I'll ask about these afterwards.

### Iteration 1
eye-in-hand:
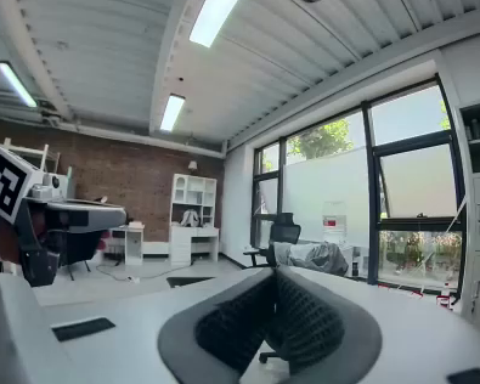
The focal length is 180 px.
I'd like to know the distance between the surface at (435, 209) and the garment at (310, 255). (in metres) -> 1.87 m

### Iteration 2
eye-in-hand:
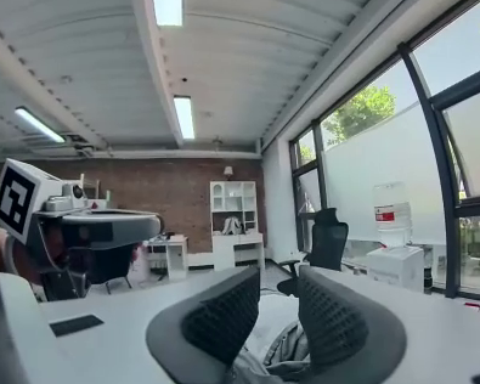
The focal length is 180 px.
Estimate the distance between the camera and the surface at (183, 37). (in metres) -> 1.61 m
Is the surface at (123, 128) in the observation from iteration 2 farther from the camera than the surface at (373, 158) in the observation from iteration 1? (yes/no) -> Yes
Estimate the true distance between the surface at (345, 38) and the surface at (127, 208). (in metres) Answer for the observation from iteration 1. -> 5.22 m
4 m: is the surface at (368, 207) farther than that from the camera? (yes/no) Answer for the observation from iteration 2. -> No
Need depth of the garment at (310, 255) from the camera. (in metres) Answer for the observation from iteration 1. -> 0.68 m
